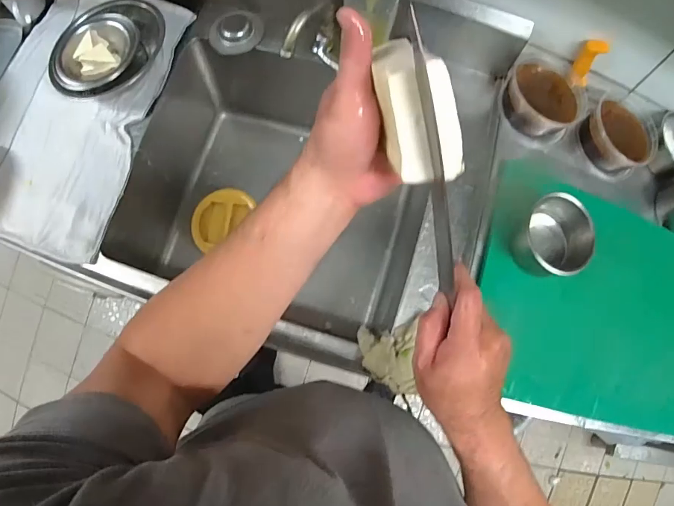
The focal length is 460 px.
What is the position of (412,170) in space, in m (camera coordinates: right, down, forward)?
(0.049, -0.053, 0.291)

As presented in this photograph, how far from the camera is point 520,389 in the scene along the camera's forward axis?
66.9 centimetres

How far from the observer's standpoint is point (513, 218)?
0.731m

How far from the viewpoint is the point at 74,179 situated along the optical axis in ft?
2.435

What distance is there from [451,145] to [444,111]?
2.4cm

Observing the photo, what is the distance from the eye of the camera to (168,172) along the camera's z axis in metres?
0.955

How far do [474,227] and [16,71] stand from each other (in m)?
1.021

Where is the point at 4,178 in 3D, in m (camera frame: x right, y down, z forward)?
(-0.679, -0.152, 0.752)

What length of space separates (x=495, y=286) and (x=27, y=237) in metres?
0.830

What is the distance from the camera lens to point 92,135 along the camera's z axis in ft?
2.495

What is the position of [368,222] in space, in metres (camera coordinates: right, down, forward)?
(0.074, -0.071, 1.066)

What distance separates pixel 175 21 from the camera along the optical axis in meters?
0.795

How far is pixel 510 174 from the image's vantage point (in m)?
0.763

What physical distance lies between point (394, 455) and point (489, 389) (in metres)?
0.103

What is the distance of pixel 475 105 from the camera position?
81.7cm

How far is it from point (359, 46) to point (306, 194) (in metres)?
0.114

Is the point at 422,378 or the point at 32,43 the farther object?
the point at 32,43

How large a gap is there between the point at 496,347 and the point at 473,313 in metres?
0.041

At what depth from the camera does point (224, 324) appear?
13.65 inches
